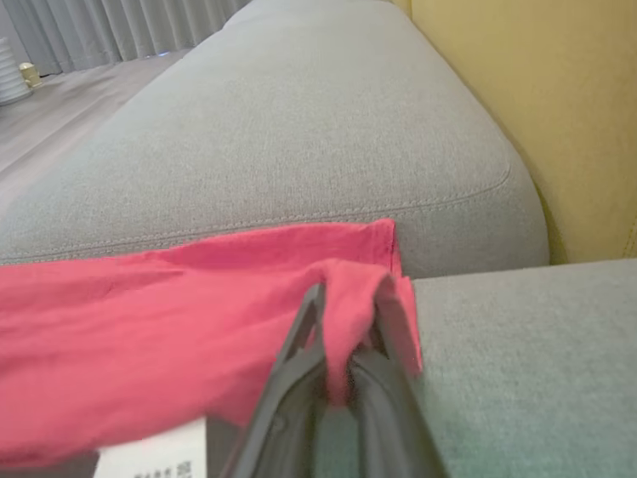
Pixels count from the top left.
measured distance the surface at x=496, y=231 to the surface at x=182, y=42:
138.8 in
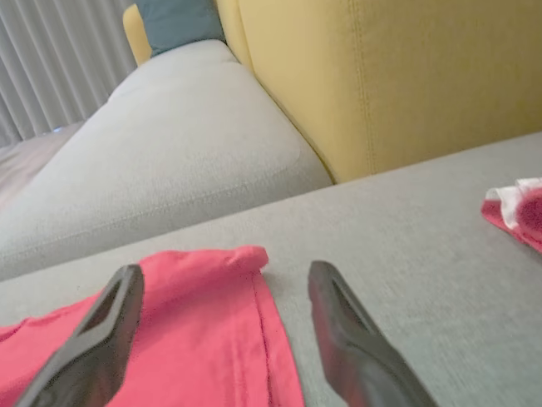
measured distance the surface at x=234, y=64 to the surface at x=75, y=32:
98.7 in
